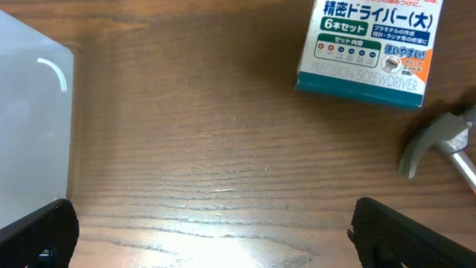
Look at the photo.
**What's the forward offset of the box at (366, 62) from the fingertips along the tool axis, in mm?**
Around 111 mm forward.

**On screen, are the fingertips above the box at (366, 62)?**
Nope.

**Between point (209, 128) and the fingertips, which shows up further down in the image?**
The fingertips are further down in the image.

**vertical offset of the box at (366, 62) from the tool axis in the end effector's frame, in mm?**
Move 25 mm up.

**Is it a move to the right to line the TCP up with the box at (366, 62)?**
Yep

